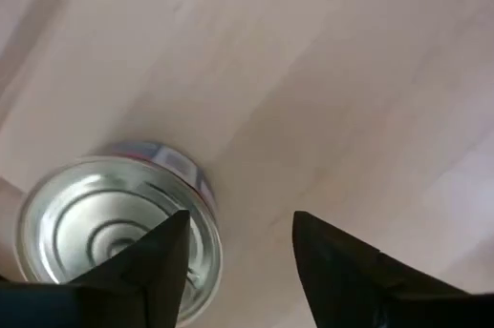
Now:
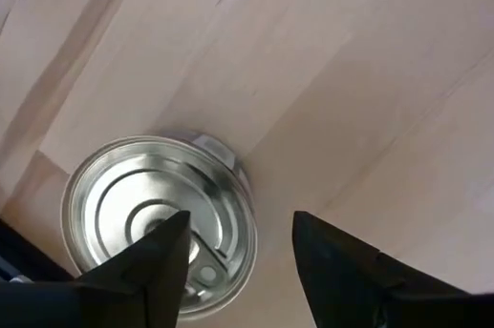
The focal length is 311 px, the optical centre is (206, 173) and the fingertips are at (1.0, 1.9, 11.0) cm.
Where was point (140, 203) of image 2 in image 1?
[101, 223]
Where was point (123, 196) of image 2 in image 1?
[83, 216]
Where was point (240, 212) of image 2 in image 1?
[205, 230]
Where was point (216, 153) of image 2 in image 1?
[177, 170]
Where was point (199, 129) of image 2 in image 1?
[158, 140]
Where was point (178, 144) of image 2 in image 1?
[139, 164]
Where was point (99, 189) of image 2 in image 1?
[57, 209]
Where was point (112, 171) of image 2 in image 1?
[70, 191]
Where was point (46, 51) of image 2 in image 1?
out of view
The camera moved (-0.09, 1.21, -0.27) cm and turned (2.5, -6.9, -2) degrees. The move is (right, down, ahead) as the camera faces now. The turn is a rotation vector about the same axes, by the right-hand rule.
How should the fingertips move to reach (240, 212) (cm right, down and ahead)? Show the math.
Same point in image 1: (205, 230)
Lens distortion: small
With the camera's turn undone = (205, 230) rotated by (-2.5, 6.9, 2) degrees = (241, 245)
Disparity in y = 245 - 212 = 33 px
Pixels from centre = 245 - 173 = 72 px
Depth = (focal length * move down - pixels from centre * move ahead) / disparity = (311 * 1.21 - 72 * (-0.27)) / 33 = (376.31 - (-19.44)) / 33 = 395.75 / 33 = 12.0 cm
Right of the camera = (x - centre x) * depth / focal length = (240 - 206) * 12.0 / 311 = 1.3 cm
Down from the camera = (y - centre y) * depth / focal length = (212 - 173) * 12.0 / 311 = 1.5 cm
Offset = (right, down, depth) - fingertips = (1.3, 1.5, 12.0) - (1.0, 1.9, 11.0) = (0.3, -0.4, 1.0) cm
If I closed now, would that point be between the fingertips? maybe
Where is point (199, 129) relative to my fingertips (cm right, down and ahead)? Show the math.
Same point in image 1: (158, 140)
Lens distortion: small
With the camera's turn undone = (158, 140) rotated by (-2.5, 6.9, 2) degrees = (197, 153)
Disparity in y = 153 - 129 = 24 px
Pixels from centre = 153 - 173 = -20 px
Depth = (focal length * move down - pixels from centre * move ahead) / disparity = (311 * 1.21 - (-20) * (-0.27)) / 24 = (376.31 - 5.4) / 24 = 370.91 / 24 = 15.5 cm
Right of the camera = (x - centre x) * depth / focal length = (199 - 206) * 15.5 / 311 = -0.3 cm
Down from the camera = (y - centre y) * depth / focal length = (129 - 173) * 15.5 / 311 = -2.2 cm
Offset = (right, down, depth) - fingertips = (-0.3, -2.2, 15.5) - (1.0, 1.9, 11.0) = (-1.3, -4.1, 4.5) cm
If I closed now, would that point be between the fingertips? no
